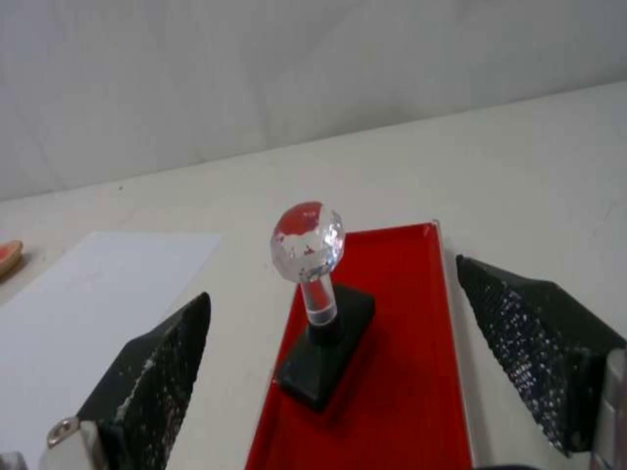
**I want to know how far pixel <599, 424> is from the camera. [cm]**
7.1

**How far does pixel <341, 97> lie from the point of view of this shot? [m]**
0.351

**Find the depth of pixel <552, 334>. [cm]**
7.7

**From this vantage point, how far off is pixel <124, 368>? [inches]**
3.3

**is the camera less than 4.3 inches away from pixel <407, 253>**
no

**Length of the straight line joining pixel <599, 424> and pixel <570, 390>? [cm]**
0.7

